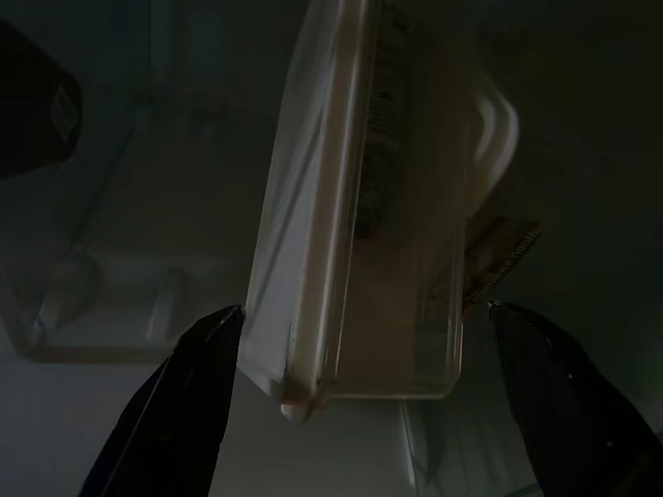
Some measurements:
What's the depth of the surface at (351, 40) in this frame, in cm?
It's roughly 12.5 centimeters from the lens.
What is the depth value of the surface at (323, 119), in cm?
Around 12.3 centimeters.
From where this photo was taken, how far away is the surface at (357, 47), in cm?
12.5 centimeters, roughly.
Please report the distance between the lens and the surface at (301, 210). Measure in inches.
Approximately 4.9 inches.
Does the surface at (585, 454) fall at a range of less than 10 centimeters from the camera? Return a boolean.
true
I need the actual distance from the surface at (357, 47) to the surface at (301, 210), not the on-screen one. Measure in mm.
Just about 52 millimeters.
